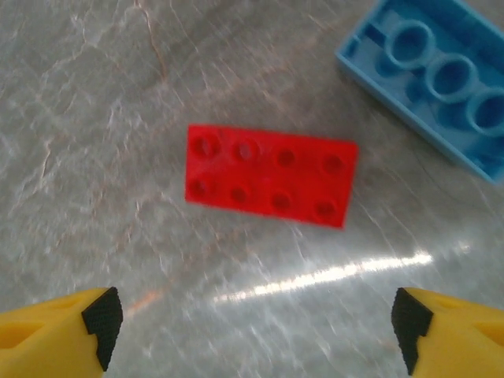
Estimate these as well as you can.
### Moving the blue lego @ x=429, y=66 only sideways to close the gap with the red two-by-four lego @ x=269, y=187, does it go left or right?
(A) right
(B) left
B

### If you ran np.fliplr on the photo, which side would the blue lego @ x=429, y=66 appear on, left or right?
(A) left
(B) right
A

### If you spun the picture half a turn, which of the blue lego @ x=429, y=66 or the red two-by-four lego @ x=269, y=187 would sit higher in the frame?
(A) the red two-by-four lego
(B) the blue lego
A

